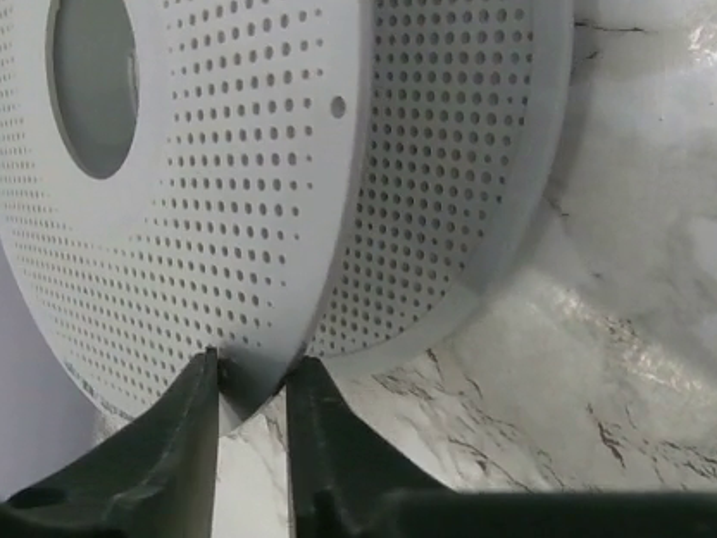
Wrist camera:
Estimate depth: the surface at [336, 345]. -> around 19.5 cm
Let me know the depth of the surface at [519, 468]. -> around 19.5 cm
How far off is the surface at [519, 468] from the surface at [692, 87]? -> around 10.8 cm
If I'm looking through this camera, how far away is the surface at [95, 73]? -> around 16.5 cm
What's the range from the camera to the surface at [692, 87]? -> around 15.0 cm
